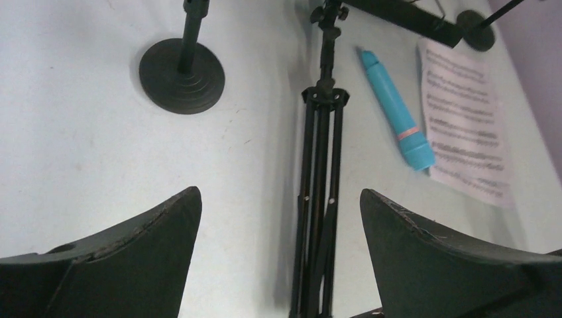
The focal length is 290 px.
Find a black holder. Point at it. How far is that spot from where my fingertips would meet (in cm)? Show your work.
Where the fingertips would meet: pixel (279, 193), depth ≈ 14.9 cm
Black holder: pixel (180, 67), depth ≈ 36.8 cm
Ahead = object depth - fingertip depth = 36.8 - 14.9 = 21.9 cm
Right of the fingertips ≈ -13.1 cm
Down from the fingertips ≈ -13.7 cm
Total distance = √(ahead² + right² + down²) = √(21.9² + (-13.1)² + (-13.7)²) = 29.0 cm
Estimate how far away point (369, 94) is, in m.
0.513
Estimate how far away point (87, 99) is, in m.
0.344
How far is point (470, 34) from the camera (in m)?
0.669
